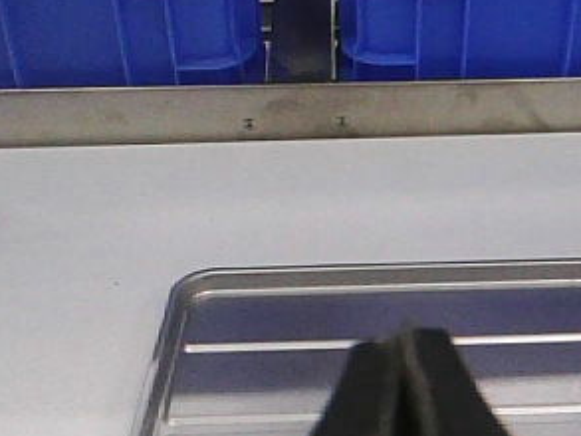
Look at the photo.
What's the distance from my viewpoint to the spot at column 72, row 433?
Estimated at 39.4 cm.
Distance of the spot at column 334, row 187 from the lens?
I'd estimate 55.0 cm.
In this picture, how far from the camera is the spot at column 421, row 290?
About 45.5 cm from the camera.
